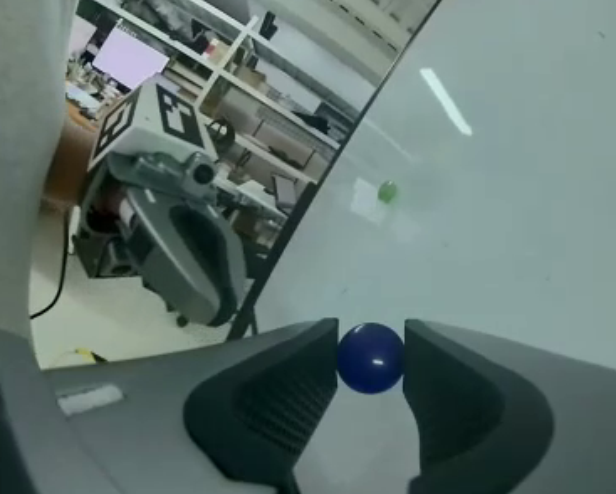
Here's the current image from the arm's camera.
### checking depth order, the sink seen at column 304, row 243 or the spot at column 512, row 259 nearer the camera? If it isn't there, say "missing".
missing

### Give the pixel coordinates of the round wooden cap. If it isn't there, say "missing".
missing

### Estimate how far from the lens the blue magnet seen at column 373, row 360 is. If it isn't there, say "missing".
~10.1 cm

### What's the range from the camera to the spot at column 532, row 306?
~12.9 cm

